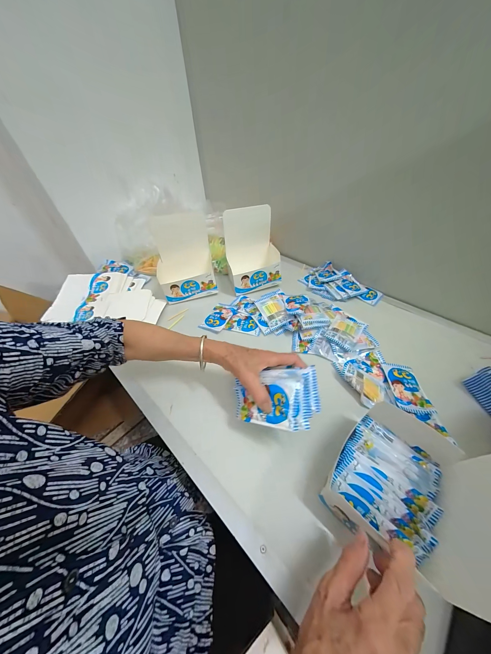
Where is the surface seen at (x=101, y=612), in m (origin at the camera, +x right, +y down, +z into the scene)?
(-0.121, 0.240, 0.179)

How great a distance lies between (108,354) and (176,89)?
0.466m

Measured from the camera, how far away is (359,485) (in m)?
0.271

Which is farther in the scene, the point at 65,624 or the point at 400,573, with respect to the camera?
the point at 400,573

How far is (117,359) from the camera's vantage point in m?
0.362

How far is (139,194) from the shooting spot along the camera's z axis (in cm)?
69.9

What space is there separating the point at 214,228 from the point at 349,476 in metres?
0.740

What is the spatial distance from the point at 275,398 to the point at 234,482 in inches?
5.84

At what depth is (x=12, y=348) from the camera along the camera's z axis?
0.680 feet

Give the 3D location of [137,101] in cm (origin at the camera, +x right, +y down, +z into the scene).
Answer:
(-23.4, -49.0, 46.4)

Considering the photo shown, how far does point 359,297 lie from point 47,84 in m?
0.956

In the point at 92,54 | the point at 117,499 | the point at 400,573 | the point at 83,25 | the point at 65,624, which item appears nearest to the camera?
the point at 65,624

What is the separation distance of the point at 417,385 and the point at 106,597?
1.676ft

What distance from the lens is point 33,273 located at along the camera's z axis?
794mm

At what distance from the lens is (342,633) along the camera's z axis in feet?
0.559

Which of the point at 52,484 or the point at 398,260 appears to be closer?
the point at 52,484

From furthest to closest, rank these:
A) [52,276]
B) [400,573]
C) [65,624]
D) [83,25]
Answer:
[52,276] → [83,25] → [400,573] → [65,624]

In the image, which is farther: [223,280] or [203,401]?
[223,280]

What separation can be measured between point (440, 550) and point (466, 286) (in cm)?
62.9

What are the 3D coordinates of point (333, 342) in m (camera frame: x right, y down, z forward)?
(0.192, 0.033, 0.464)

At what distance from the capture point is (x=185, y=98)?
1.252ft

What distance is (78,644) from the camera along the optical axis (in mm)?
156

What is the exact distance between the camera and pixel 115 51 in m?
0.371
